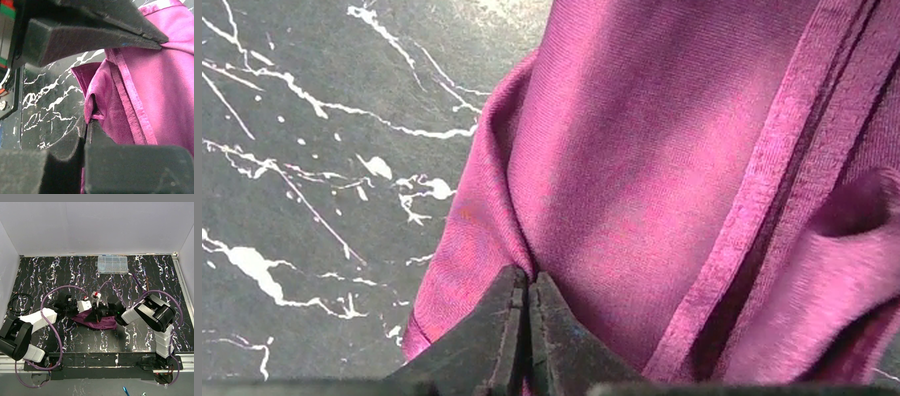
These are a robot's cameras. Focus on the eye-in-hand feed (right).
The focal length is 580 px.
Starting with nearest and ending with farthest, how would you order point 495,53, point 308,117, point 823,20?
point 823,20 → point 495,53 → point 308,117

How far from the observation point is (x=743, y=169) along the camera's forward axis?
0.428ft

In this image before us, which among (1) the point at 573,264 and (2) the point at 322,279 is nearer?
(1) the point at 573,264

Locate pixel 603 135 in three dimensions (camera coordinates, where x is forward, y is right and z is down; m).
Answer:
(0.132, 0.012, -0.014)

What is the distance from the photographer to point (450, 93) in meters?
0.165

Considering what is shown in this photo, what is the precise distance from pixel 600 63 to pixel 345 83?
0.090 m

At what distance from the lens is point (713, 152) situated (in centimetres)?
13.2

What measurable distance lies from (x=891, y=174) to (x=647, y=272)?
5.6 centimetres

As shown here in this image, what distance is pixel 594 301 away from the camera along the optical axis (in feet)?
0.466

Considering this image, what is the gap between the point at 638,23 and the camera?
0.406 feet

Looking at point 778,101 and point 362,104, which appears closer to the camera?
point 778,101

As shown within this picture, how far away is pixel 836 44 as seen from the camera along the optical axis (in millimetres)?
122

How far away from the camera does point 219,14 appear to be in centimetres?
18.7

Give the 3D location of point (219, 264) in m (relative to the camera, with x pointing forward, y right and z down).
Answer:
(0.209, -0.123, 0.024)

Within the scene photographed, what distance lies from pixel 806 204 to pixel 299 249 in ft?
0.520

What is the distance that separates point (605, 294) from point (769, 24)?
7.2 centimetres

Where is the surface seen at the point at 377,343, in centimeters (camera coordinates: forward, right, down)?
(19.0, -5.8, 4.9)

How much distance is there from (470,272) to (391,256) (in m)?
0.044

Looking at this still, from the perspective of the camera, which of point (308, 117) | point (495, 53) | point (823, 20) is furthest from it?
point (308, 117)

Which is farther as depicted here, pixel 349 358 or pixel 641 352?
pixel 349 358

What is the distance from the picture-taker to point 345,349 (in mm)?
196

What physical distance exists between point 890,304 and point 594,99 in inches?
2.77

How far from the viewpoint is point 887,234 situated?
79 millimetres
